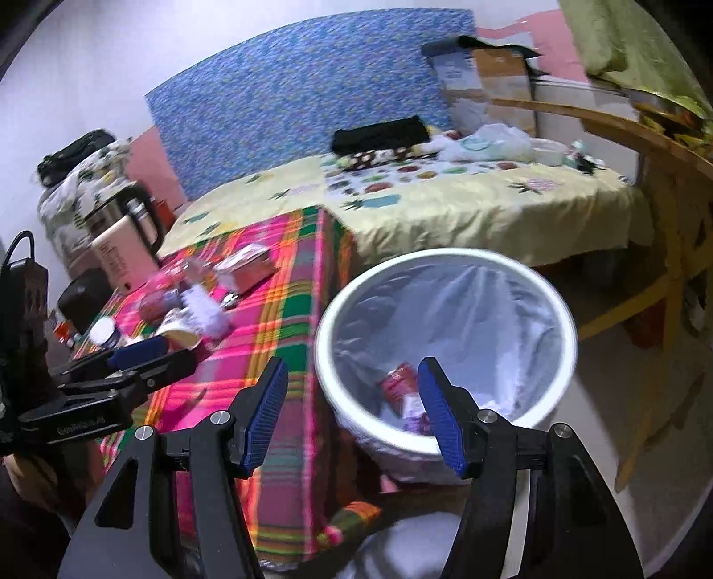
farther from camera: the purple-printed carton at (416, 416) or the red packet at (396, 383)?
the red packet
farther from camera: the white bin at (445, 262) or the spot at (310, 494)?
the white bin at (445, 262)
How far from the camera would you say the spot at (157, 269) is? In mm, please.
approximately 531 millimeters
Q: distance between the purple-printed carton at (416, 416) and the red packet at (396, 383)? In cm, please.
approximately 6.0 centimeters
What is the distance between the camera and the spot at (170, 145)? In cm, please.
approximately 119.0 centimeters
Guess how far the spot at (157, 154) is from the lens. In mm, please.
approximately 1173 millimeters
